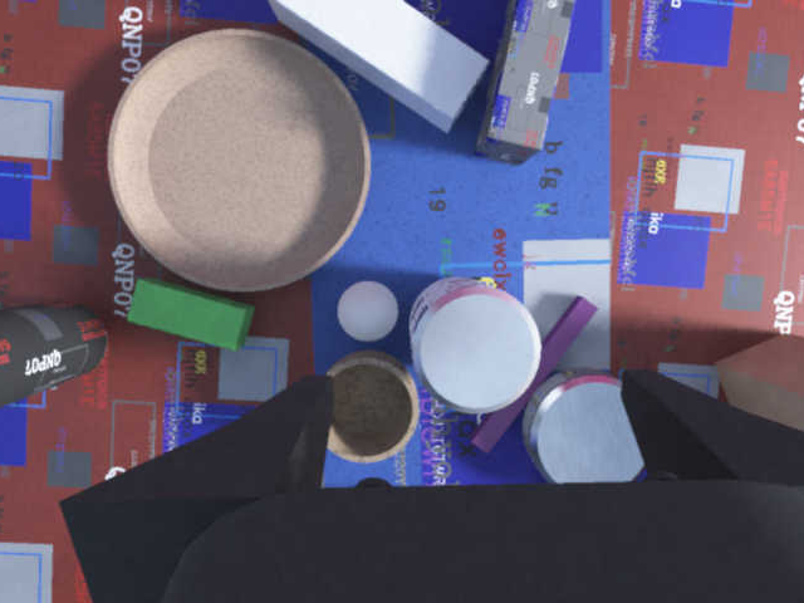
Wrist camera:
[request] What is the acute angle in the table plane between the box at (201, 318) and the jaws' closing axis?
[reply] about 17 degrees
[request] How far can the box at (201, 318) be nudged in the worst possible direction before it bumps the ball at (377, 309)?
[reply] about 2 inches
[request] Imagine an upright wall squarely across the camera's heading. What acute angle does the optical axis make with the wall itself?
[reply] about 5 degrees
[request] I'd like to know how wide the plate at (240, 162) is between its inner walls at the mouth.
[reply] about 6 inches
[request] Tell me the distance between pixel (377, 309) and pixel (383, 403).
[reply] about 3 inches
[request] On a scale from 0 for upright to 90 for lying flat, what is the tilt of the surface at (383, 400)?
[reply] about 90 degrees
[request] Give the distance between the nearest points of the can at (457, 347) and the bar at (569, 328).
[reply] about 1 inch
